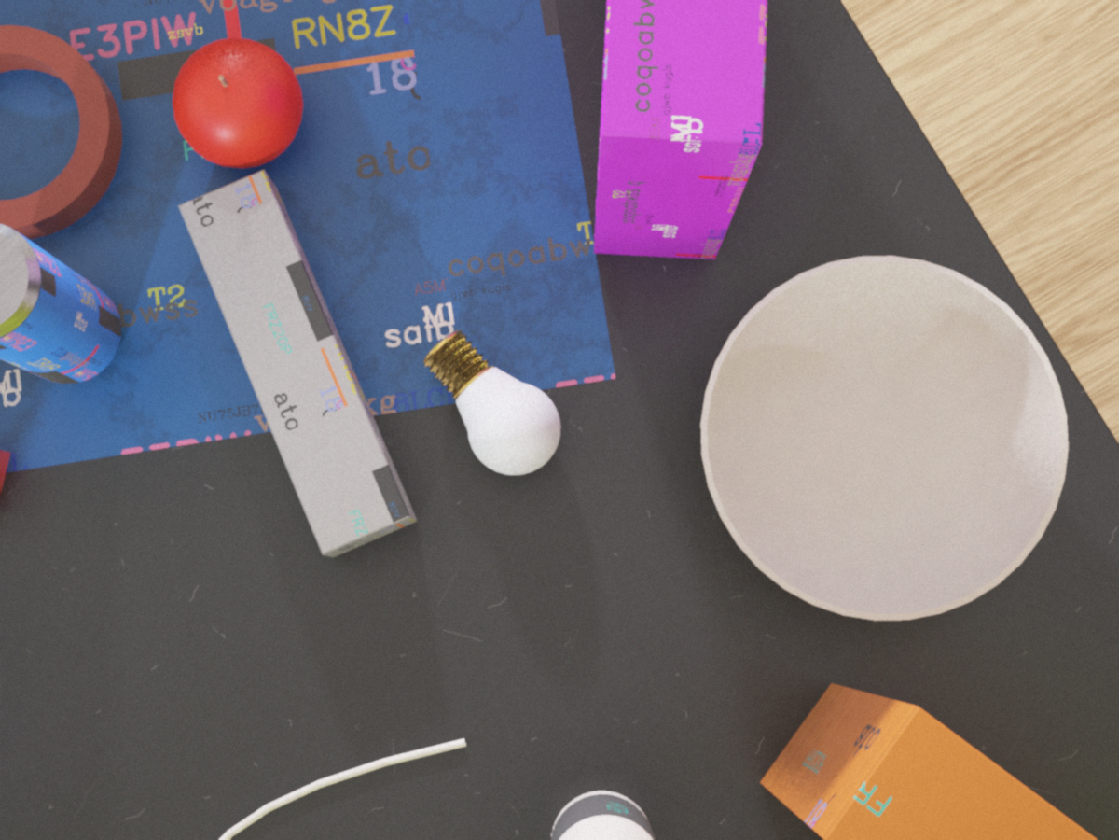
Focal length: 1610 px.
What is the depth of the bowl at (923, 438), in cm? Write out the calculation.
Real size: about 17.2 cm
Edge pixels: (701, 438), (1067, 438)
Size in the image = 1067 - 701 = 366 px
Distance from the camera = focal length * real size / size in the image = 1610 * 17.2 / 366 = 75.7 cm
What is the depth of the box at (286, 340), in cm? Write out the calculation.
Real size: about 18.9 cm
Edge pixels: (222, 187), (371, 540)
Size in the image = sqrt((371 - 222)^2 + (540 - 187)^2) = 383 px
Distance from the camera = focal length * real size / size in the image = 1610 * 18.9 / 383 = 79.4 cm
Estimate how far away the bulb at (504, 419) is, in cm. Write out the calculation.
Real size: about 7.8 cm
Edge pixels: (433, 348), (547, 461)
Size in the image = sqrt((547 - 433)^2 + (461 - 348)^2) = 161 px
Distance from the camera = focal length * real size / size in the image = 1610 * 7.8 / 161 = 78.0 cm
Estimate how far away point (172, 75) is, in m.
0.836
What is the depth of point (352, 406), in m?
0.778
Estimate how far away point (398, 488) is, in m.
0.775
